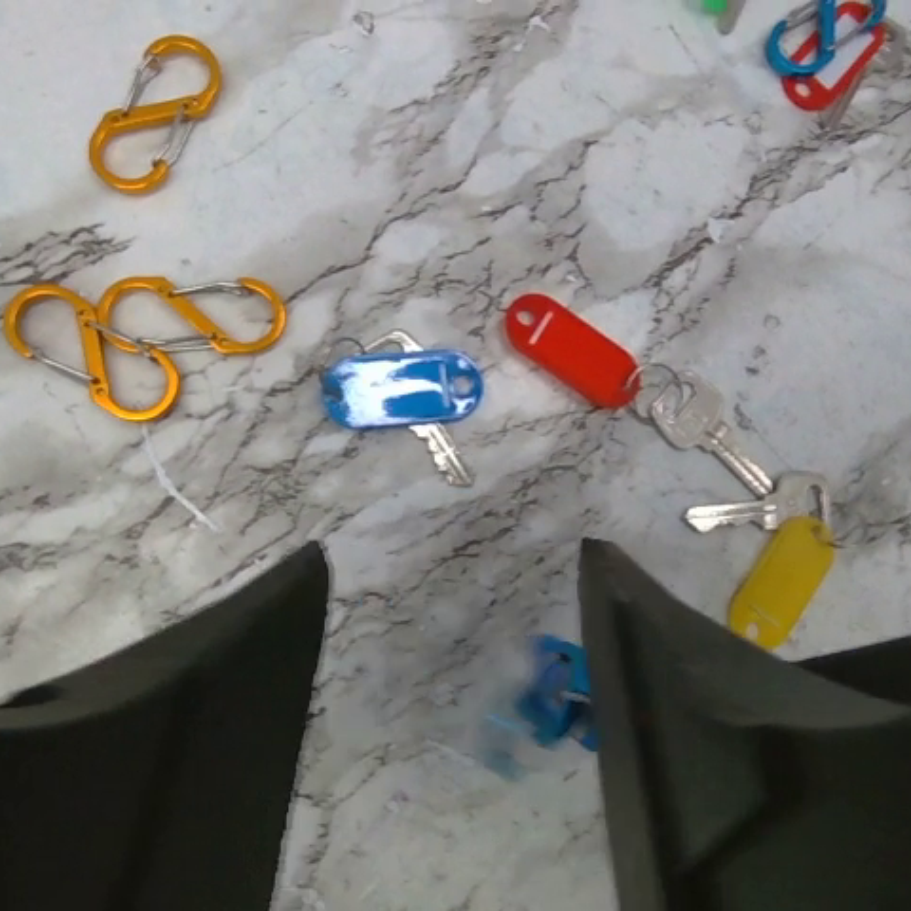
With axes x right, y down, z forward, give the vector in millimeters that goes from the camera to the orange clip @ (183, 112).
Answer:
(-90, -103, 216)
